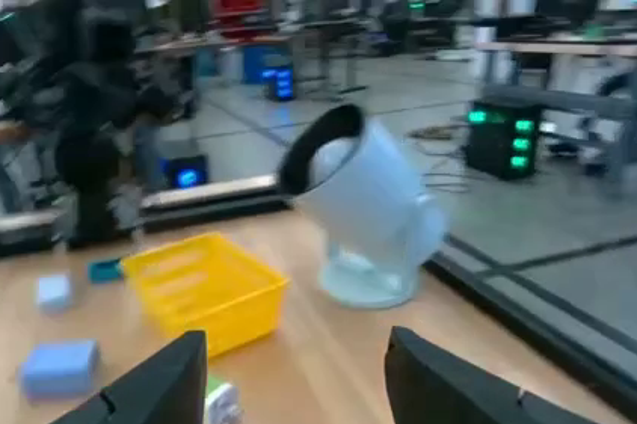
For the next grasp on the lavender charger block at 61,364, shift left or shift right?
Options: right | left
left
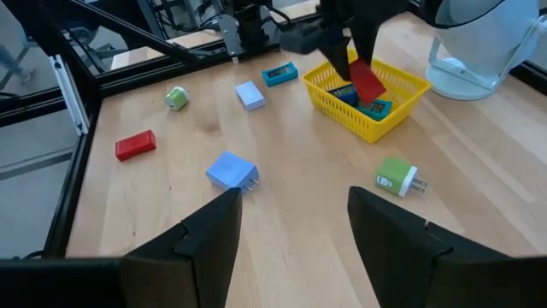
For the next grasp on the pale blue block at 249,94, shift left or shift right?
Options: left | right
left
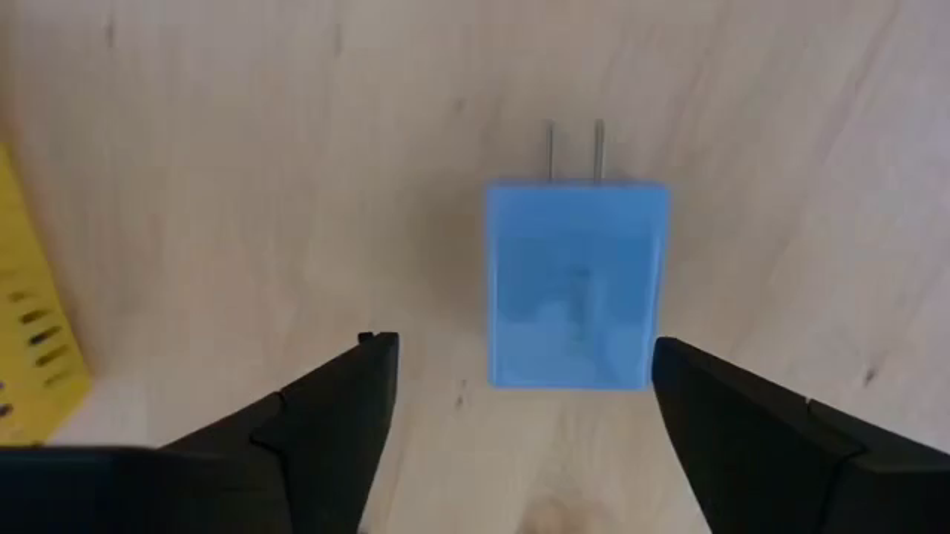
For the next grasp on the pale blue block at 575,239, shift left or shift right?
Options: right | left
right
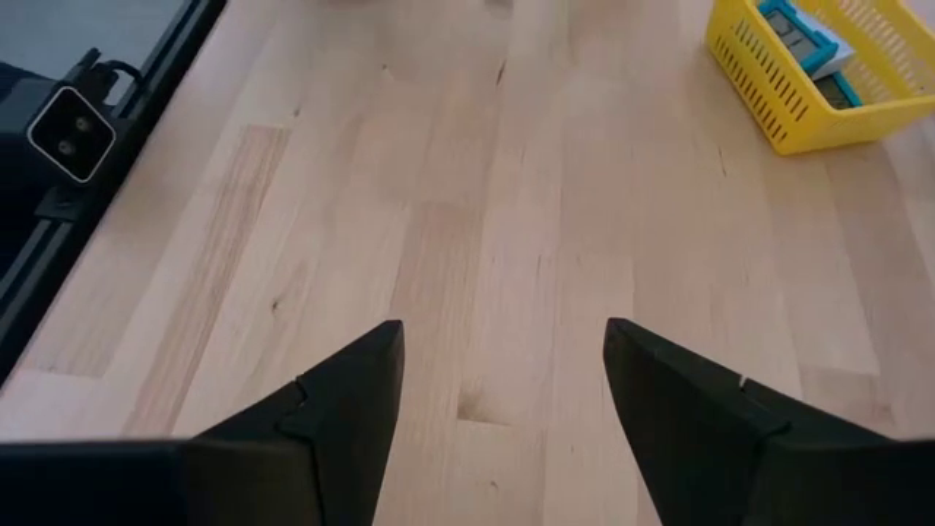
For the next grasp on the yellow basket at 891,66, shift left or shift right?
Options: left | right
right
